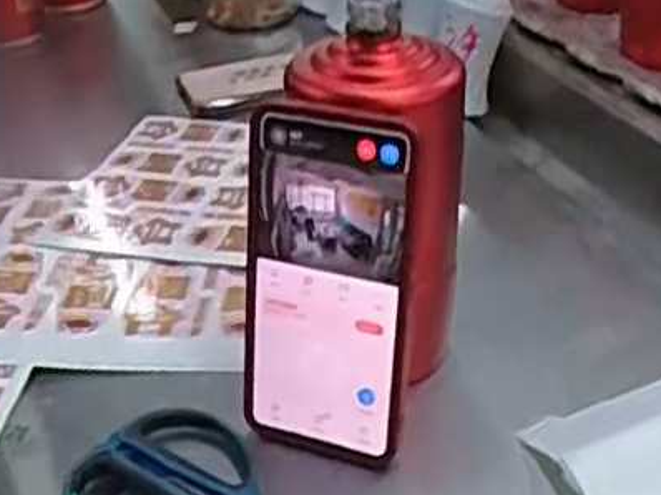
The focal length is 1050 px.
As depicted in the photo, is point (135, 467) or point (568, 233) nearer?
point (135, 467)

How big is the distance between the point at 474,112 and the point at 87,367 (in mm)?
431

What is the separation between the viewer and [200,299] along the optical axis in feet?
2.097

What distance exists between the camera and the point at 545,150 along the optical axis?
2.832 ft

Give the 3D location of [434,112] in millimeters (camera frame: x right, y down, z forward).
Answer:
(47, -62, 484)

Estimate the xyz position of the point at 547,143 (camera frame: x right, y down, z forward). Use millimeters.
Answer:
(170, -82, 830)

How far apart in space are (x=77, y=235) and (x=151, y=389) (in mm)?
165

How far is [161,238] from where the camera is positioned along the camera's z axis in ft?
2.296

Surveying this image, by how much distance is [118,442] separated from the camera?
51.5 cm

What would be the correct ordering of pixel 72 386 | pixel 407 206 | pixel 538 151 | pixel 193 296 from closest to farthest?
pixel 407 206 < pixel 72 386 < pixel 193 296 < pixel 538 151

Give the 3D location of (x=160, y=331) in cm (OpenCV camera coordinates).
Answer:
(-10.0, 4.9, 61.7)

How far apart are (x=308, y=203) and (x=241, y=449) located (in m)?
0.127

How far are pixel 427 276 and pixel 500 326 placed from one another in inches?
3.71

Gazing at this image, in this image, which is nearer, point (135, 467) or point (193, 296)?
point (135, 467)

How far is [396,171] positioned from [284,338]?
0.104m

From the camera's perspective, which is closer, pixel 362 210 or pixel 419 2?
pixel 362 210

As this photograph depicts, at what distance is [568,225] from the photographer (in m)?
0.712

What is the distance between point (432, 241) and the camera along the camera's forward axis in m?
0.511

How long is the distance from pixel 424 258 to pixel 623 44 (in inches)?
17.37

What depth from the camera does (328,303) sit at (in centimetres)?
49.3

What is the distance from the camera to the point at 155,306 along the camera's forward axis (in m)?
0.634

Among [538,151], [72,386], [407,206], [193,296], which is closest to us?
[407,206]

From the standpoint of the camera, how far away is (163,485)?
0.488 metres
